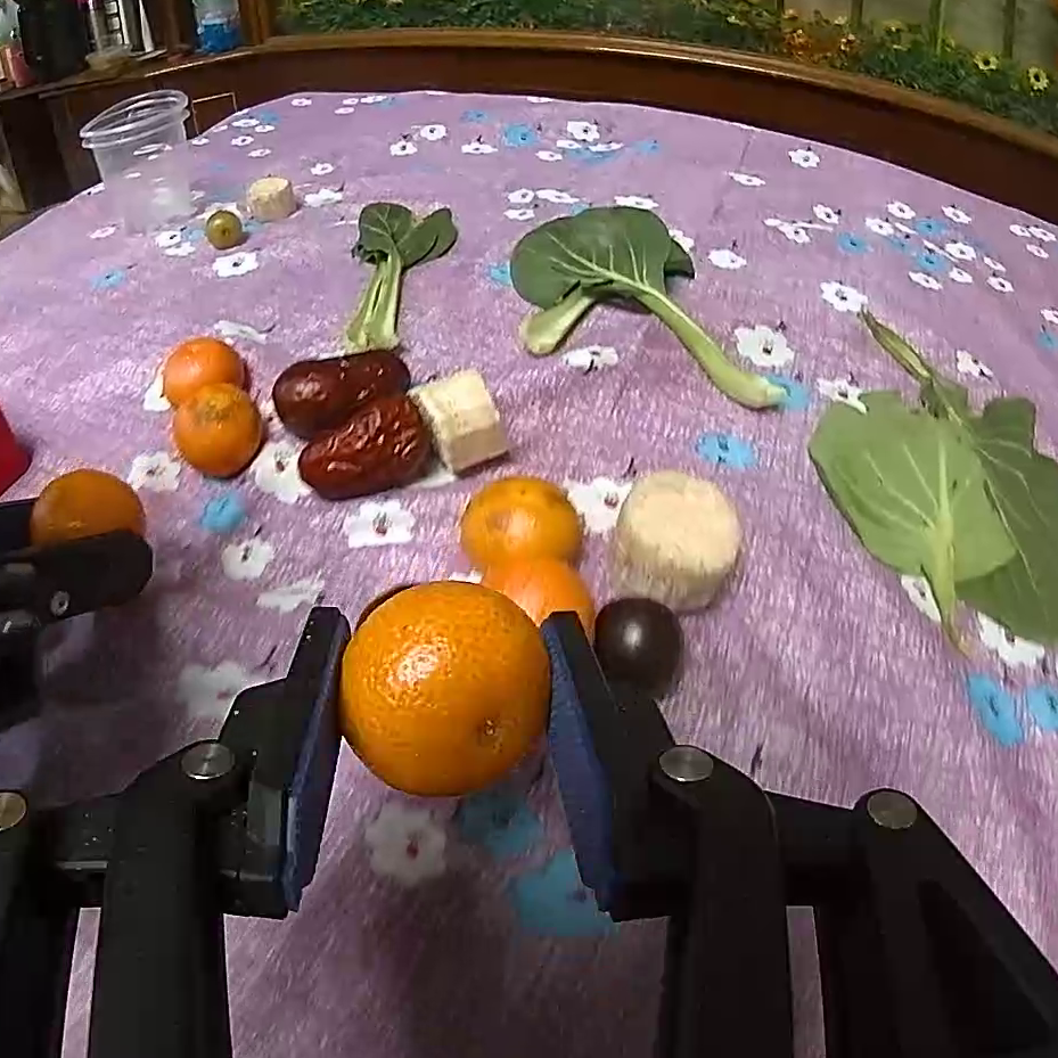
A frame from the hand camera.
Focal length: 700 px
Suppose a lens blur is added that grows stronger with distance from the camera. Which of the orange located at (444, 675) or the tangerine located at (514, 516) would be less blurred?
(A) the orange (B) the tangerine
A
Which of the orange located at (444, 675) or the tangerine located at (514, 516) would a ball rolled straight from the camera at constant speed hit first, if aimed at each in turn?
(A) the tangerine (B) the orange
B
